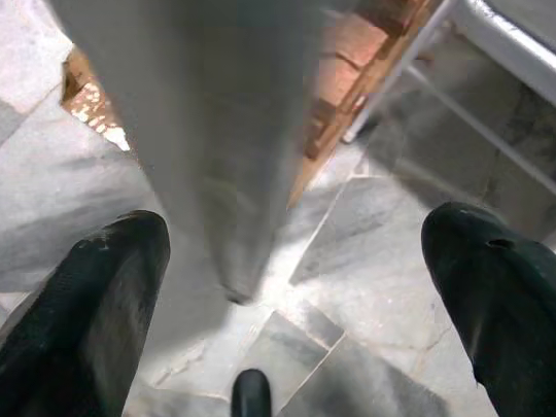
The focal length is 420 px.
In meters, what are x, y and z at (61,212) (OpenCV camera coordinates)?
(-0.389, 0.008, 0.743)

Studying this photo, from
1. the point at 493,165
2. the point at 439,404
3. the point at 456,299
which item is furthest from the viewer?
the point at 493,165

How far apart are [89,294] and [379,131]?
0.815 m

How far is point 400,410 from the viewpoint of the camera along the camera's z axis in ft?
2.275

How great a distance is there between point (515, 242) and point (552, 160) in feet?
3.029

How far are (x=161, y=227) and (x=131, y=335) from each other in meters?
0.028

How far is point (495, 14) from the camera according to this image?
0.476 metres

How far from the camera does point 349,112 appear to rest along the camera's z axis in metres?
0.750

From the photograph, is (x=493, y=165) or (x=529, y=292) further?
(x=493, y=165)

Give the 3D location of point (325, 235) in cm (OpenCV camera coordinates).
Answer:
(8.6, 4.9, 76.1)

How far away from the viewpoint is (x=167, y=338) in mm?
698

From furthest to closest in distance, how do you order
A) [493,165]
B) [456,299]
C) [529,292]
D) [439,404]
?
[493,165]
[439,404]
[456,299]
[529,292]

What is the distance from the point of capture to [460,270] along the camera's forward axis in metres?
0.084

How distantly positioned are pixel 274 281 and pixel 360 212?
20.5 centimetres

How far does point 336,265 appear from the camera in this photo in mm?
746

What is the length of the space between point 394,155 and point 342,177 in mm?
115

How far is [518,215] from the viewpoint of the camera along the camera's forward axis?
0.806m

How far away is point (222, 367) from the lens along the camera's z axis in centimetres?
69.0

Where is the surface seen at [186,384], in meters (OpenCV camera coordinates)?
(-0.149, 0.288, 0.681)

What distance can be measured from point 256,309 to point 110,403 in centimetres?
65.9

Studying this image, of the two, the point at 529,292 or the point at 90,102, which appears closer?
the point at 529,292

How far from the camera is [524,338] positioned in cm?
6.6
